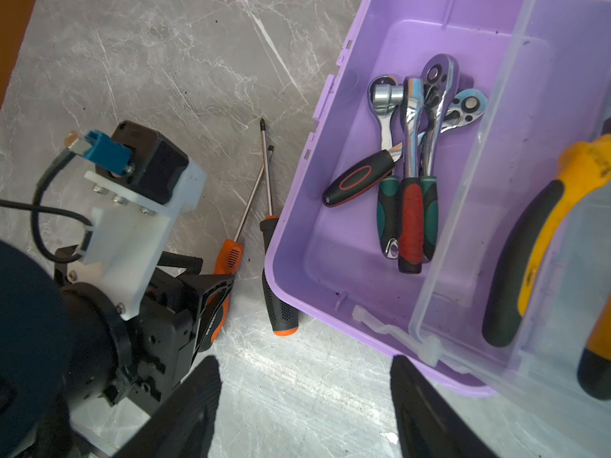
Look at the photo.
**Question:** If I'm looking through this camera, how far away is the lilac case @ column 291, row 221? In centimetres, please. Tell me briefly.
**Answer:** 19 cm.

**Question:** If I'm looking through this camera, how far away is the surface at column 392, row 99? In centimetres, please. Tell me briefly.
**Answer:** 21 cm.

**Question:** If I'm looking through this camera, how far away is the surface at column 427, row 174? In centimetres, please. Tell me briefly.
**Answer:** 20 cm.

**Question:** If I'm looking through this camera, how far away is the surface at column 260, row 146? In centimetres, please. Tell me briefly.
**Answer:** 27 cm.

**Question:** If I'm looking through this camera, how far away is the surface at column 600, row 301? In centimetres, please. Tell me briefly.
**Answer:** 19 cm.

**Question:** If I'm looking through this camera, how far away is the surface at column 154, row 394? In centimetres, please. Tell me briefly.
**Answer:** 16 cm.

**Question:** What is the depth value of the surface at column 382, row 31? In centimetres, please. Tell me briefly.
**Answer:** 23 cm or so.

